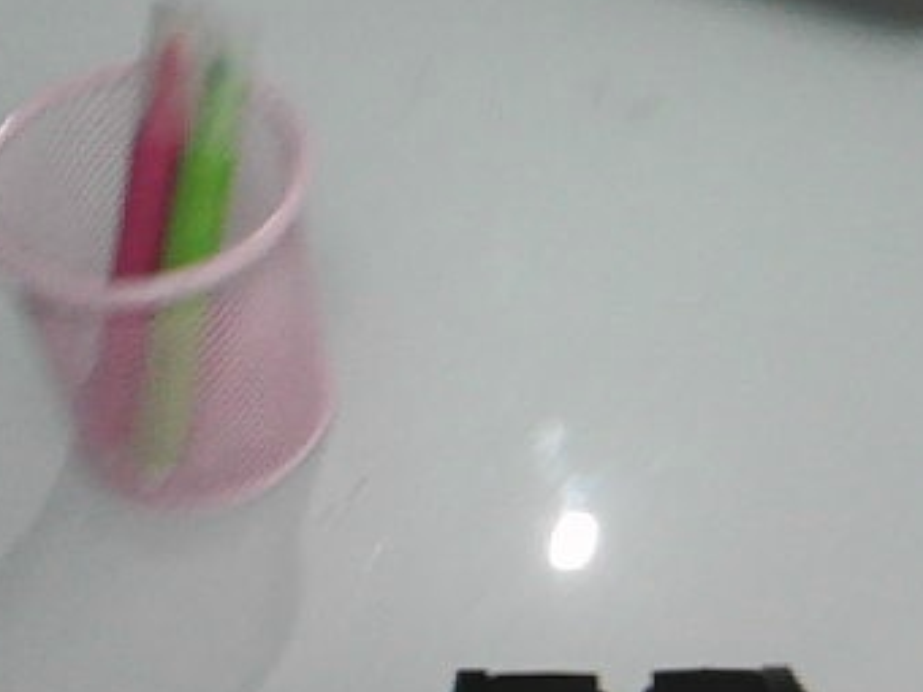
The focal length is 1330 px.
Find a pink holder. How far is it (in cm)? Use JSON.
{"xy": [215, 337], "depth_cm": 36.1}
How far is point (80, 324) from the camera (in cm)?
34.7
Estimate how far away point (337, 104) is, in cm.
53.3
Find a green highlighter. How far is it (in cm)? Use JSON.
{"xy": [210, 161], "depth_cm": 37.9}
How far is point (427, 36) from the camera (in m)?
0.56
